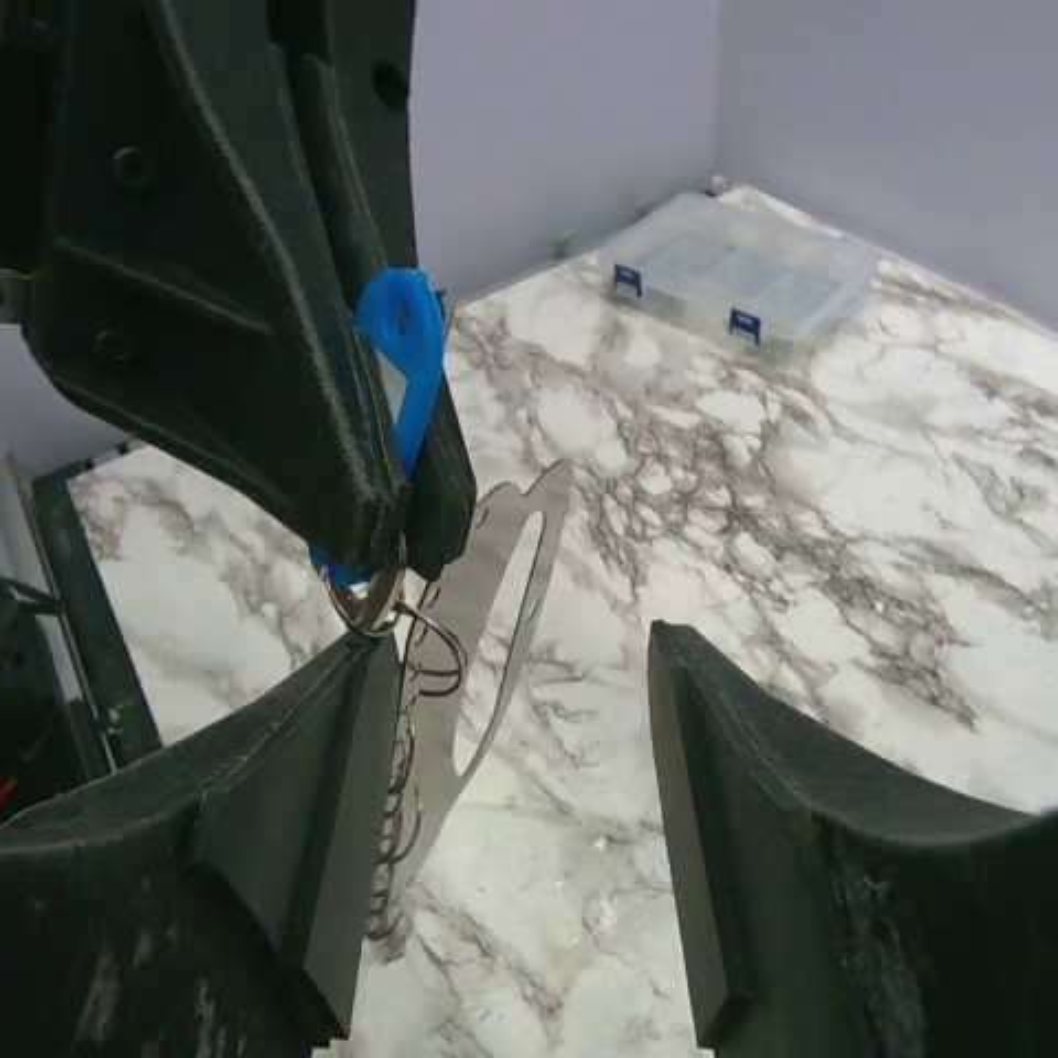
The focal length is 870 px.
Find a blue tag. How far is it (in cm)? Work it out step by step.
Position in the image: (397, 309)
Endpoints: (400, 270), (400, 461)
Size in pixels = 461 - 270 = 191 px
True size ~ 2.6 cm
Distance from the camera = focal length * true size / size in pixels = 870 * 2.6 / 191 = 11.8 cm
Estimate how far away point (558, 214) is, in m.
0.86
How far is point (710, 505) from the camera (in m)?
0.59
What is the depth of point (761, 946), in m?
0.07
